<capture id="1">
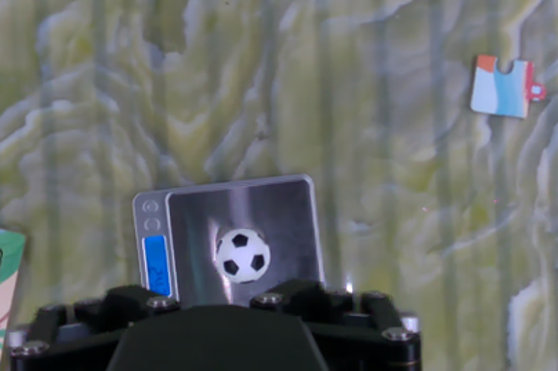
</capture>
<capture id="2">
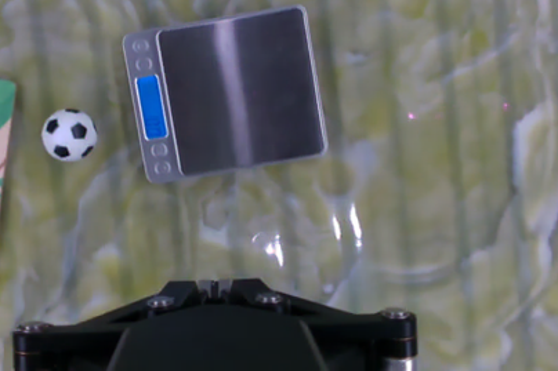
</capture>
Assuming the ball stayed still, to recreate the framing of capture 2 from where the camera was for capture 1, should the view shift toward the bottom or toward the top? toward the bottom
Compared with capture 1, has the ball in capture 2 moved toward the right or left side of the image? left
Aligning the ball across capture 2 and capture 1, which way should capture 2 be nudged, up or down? down
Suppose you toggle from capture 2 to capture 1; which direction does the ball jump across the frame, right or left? right
